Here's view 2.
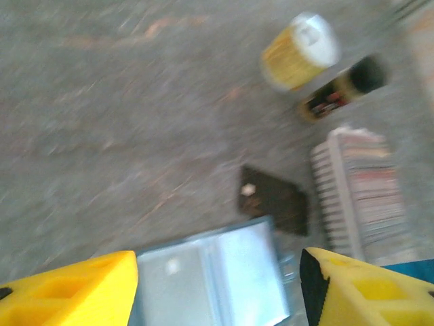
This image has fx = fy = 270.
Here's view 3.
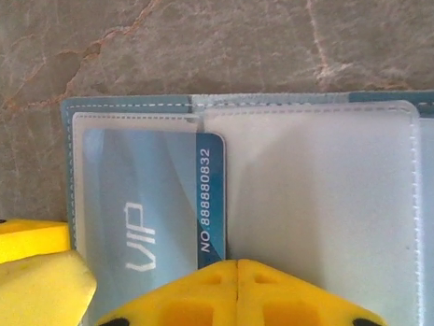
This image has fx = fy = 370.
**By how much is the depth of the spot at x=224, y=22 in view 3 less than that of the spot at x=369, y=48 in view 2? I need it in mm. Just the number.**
437

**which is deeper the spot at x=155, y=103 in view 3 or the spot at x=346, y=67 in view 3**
spot at x=155, y=103 in view 3

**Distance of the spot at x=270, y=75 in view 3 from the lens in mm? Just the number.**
90

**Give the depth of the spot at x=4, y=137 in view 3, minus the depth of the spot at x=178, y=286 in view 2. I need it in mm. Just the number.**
-41

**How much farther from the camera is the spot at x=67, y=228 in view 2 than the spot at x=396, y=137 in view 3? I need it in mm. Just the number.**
129

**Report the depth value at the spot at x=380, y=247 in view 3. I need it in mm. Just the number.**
76

